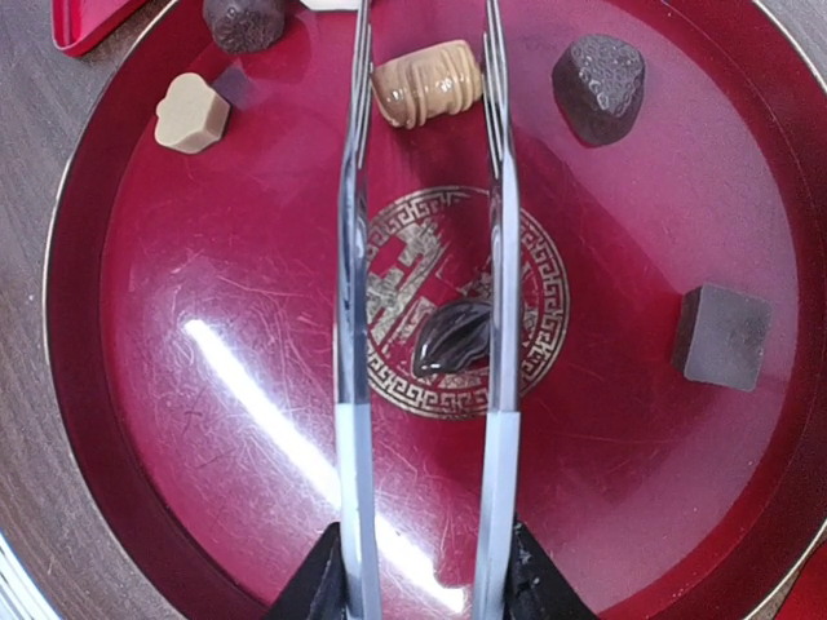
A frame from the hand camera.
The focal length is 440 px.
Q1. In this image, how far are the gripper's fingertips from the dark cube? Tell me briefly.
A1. About 95 millimeters straight-line.

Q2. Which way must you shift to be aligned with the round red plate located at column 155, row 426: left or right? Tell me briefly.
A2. The answer is left.

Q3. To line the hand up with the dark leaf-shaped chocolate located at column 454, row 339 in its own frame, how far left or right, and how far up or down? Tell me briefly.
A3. It's 7 millimeters right and 32 millimeters up.

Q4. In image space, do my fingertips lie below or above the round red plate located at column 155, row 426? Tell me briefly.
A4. The fingertips appear below the round red plate located at column 155, row 426 in the image.

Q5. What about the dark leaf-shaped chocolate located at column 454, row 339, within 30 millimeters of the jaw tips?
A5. No

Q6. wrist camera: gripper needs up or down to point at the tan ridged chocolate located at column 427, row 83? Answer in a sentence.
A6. It has to go up to point at the tan ridged chocolate located at column 427, row 83.

